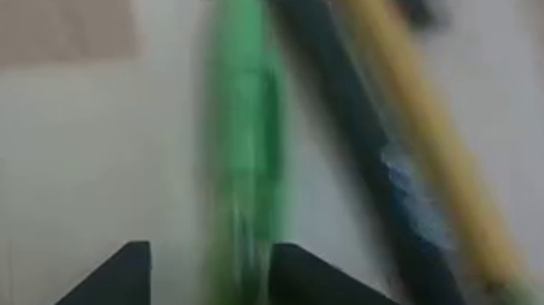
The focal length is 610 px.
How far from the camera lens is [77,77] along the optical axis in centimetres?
11.3

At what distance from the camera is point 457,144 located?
134mm

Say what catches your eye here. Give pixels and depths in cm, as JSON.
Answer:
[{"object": "yellow pencil", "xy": [397, 66], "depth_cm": 13.1}, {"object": "black pen", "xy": [358, 149], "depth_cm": 12.3}, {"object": "green pen", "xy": [244, 159], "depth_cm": 11.3}]

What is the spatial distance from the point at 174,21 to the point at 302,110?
0.103 ft

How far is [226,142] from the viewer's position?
0.12 m

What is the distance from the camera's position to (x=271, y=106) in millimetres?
120

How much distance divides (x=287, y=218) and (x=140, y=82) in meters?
0.04

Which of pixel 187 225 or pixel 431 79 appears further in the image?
pixel 431 79

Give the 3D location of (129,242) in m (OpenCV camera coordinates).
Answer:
(-0.025, 0.016, 0.105)

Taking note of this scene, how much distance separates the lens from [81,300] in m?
0.08

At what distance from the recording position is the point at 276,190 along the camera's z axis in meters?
0.12

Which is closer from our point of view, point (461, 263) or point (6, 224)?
point (6, 224)

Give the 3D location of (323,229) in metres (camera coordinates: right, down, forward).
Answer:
(0.009, 0.015, 0.121)

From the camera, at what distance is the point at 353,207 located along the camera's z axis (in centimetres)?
12.4

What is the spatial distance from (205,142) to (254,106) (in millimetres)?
12

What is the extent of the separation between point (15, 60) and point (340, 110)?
2.53 inches

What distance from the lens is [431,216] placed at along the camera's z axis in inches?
4.89
